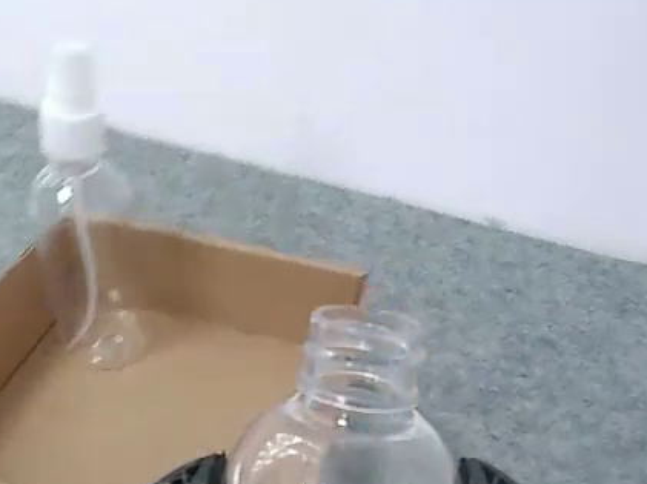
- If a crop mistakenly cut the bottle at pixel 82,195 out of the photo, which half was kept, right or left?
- Right.
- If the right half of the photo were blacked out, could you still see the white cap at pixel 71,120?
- Yes.
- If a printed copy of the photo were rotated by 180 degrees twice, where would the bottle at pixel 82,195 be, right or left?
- Left.
